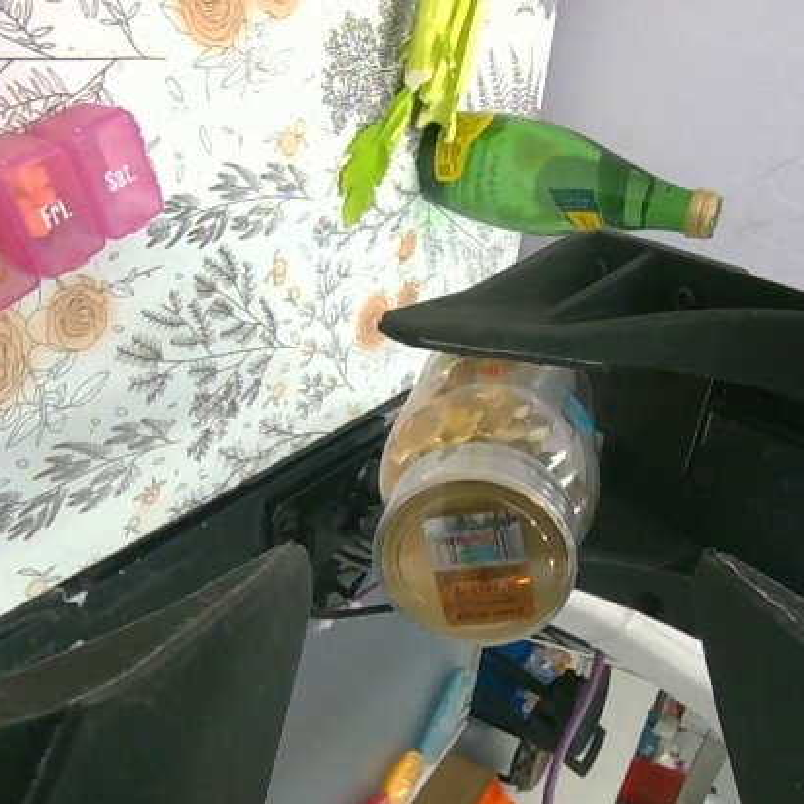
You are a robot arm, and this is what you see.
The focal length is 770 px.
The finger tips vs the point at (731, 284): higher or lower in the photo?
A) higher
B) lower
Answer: B)
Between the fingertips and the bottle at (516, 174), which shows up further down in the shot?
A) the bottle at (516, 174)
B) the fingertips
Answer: B)
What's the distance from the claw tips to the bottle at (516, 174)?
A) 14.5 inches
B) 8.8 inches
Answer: A)
